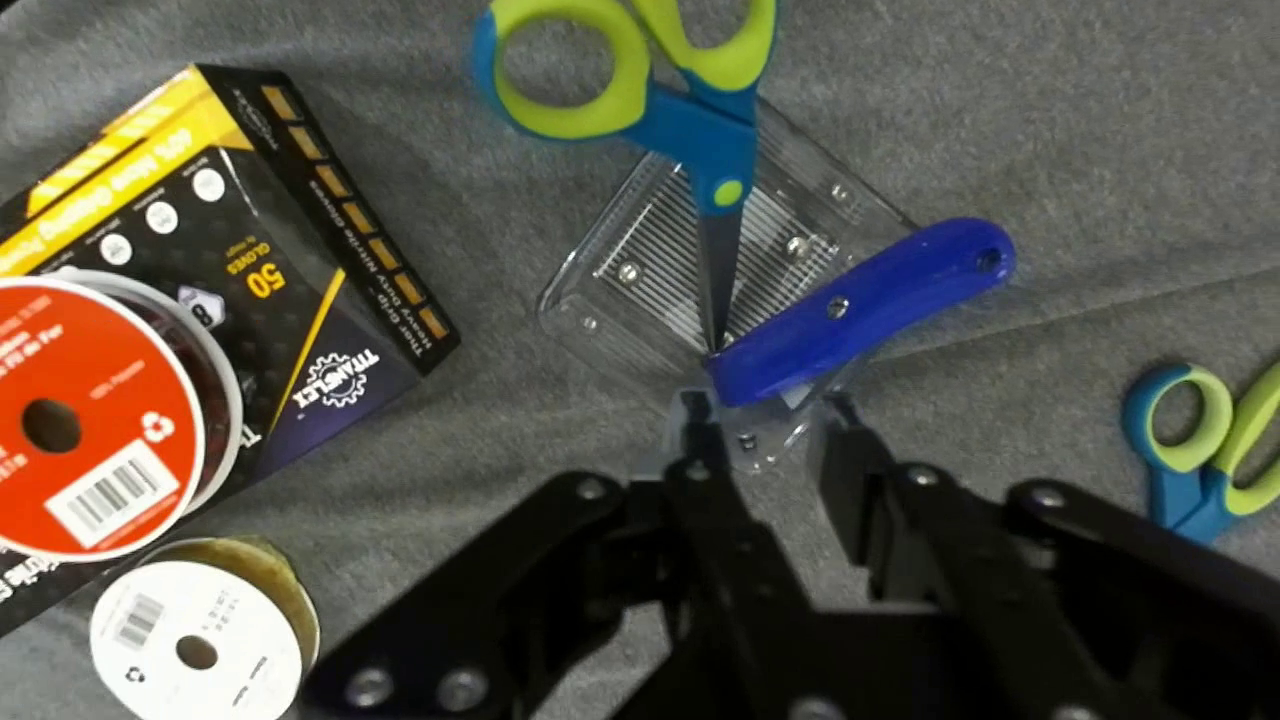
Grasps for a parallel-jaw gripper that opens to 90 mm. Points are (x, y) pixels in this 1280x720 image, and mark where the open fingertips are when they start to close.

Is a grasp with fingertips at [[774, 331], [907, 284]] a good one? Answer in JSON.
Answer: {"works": false, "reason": "too_narrow"}

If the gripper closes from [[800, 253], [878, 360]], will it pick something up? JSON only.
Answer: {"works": true}

